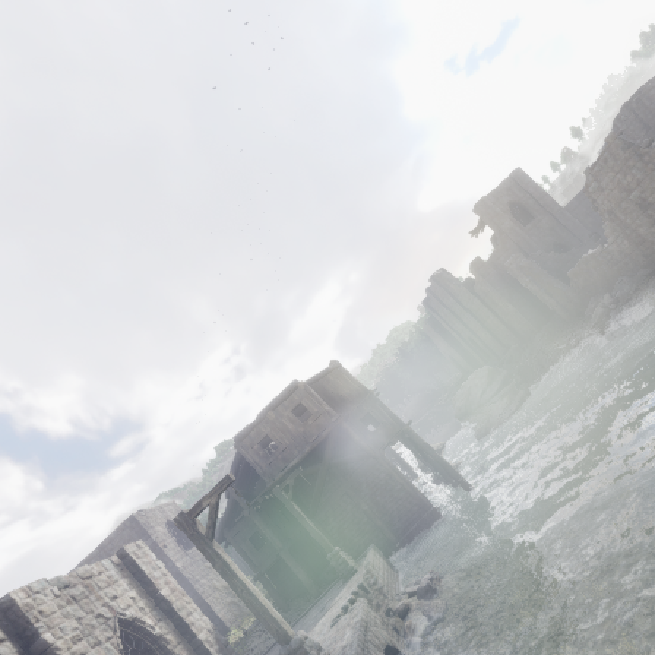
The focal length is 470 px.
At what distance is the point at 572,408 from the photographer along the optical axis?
21.0 m

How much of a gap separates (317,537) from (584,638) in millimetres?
13232

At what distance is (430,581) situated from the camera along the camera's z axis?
46.5ft

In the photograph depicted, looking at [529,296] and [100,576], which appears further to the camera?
[529,296]

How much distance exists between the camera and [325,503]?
973 inches

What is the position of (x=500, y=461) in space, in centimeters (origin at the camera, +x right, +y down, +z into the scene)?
(923, 714, 2332)

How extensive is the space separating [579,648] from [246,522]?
76.2 ft

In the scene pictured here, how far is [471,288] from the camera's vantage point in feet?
157

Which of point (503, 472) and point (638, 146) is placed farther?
point (638, 146)

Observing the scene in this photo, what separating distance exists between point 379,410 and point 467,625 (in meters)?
15.7

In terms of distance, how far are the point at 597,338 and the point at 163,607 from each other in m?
26.8

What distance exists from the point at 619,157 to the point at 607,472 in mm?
19353

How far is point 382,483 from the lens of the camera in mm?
24640

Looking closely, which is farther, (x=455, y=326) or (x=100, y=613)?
(x=455, y=326)

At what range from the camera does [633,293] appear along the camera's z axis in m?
27.2

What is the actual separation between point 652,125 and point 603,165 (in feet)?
34.6

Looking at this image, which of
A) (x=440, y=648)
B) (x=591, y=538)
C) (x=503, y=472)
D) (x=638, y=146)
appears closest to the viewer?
(x=591, y=538)

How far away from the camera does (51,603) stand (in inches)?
492

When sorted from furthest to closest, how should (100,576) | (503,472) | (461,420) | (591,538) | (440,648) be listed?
(461,420) → (503,472) → (100,576) → (440,648) → (591,538)

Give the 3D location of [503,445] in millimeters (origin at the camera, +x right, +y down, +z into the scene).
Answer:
(10581, 7087, 26358)

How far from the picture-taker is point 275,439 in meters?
24.0

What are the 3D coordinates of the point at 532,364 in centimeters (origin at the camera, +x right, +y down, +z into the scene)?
(1845, 342, 3978)

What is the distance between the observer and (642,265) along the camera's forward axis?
1067 inches
